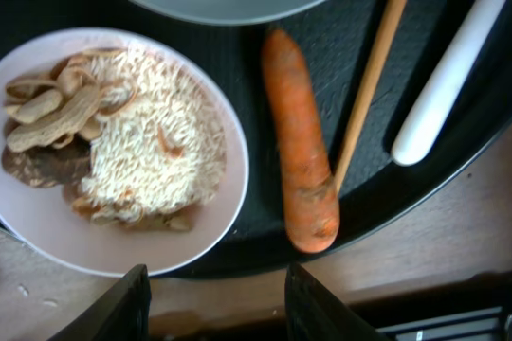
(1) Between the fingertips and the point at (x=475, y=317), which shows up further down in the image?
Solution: In the image, the point at (x=475, y=317) appears further down.
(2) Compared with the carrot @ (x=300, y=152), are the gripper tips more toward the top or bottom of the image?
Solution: The gripper tips are nearer the bottom of the image than the carrot @ (x=300, y=152).
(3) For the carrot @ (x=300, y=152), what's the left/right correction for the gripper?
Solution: Compared with the fingertips, the carrot @ (x=300, y=152) sits off to the side by 4.2 centimetres right.
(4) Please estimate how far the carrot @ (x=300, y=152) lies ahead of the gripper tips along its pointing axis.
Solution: The along-axis distance from the fingertips to the carrot @ (x=300, y=152) works out to 7.7 centimetres.
